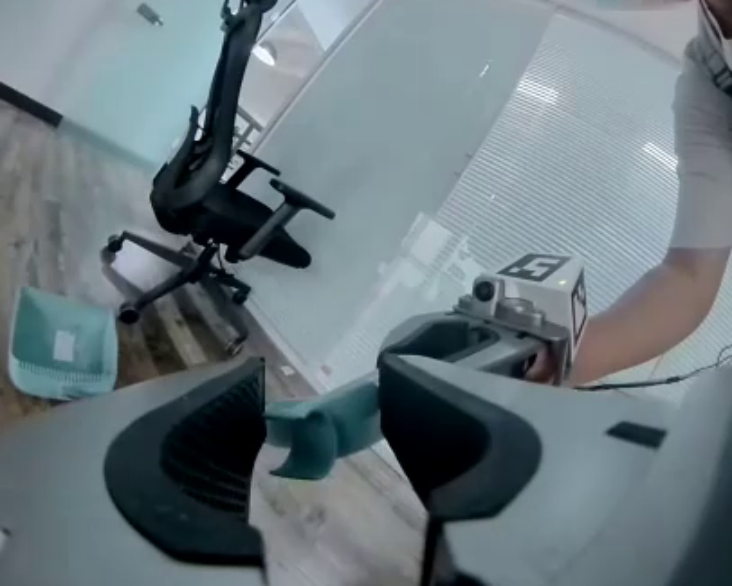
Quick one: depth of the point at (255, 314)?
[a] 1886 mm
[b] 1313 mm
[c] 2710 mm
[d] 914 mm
[b]
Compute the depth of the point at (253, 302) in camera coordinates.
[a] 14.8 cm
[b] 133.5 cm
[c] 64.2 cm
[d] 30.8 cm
[b]
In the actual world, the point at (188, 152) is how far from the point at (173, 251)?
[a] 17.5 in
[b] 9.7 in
[a]
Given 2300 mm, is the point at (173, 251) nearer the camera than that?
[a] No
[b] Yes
[b]
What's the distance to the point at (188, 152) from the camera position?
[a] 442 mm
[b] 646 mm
[b]
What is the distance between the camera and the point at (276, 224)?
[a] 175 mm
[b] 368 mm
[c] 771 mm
[c]
